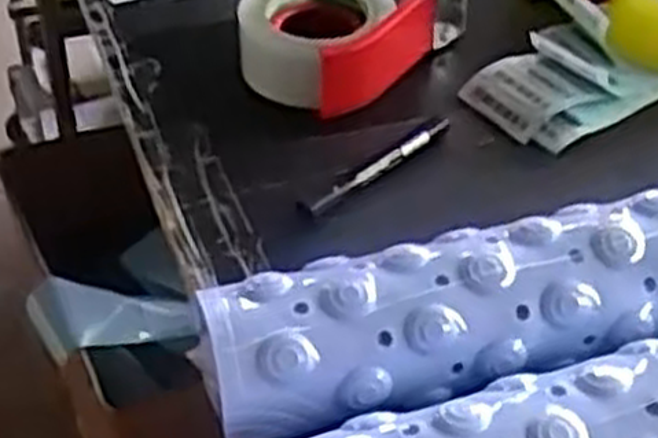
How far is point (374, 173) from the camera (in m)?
0.74
